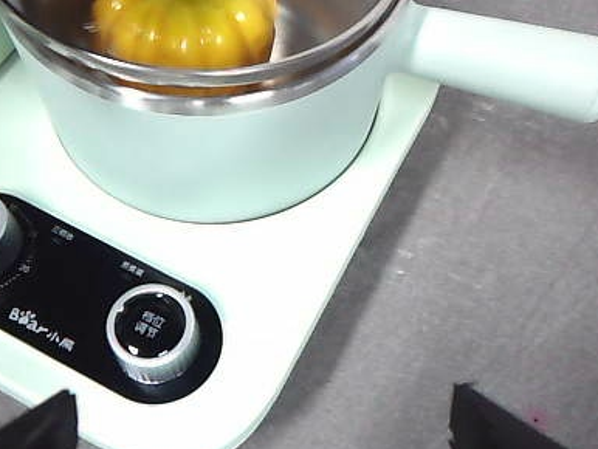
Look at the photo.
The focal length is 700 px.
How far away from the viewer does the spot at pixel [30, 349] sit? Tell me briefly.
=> The spot at pixel [30, 349] has a depth from the camera of 10.5 in.
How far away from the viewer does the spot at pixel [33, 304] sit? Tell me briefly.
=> The spot at pixel [33, 304] has a depth from the camera of 10.7 in.
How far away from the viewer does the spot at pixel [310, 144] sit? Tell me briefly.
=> The spot at pixel [310, 144] has a depth from the camera of 10.4 in.
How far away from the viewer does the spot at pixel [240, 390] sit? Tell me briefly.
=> The spot at pixel [240, 390] has a depth from the camera of 10.4 in.
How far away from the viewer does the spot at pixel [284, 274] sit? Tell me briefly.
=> The spot at pixel [284, 274] has a depth from the camera of 11.3 in.
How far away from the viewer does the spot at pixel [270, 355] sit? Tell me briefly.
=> The spot at pixel [270, 355] has a depth from the camera of 10.7 in.
